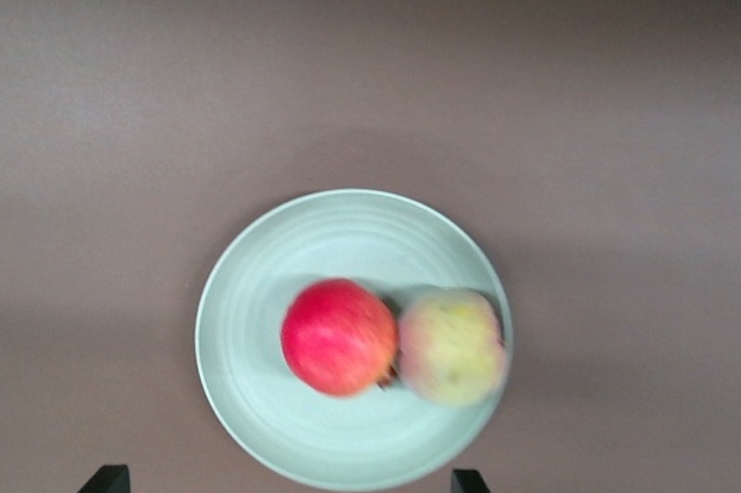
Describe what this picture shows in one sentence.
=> A red pomegranate and a pale yellow-green and pink fruit sit side by side on a light green plate on a plain brownish surface, with two dark gripper tips at the bottom edge.
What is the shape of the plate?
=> Round
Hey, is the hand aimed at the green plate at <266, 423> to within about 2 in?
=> no
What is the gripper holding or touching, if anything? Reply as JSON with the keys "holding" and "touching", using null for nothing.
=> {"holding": null, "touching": null}
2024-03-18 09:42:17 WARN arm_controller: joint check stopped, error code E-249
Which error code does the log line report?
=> E-249
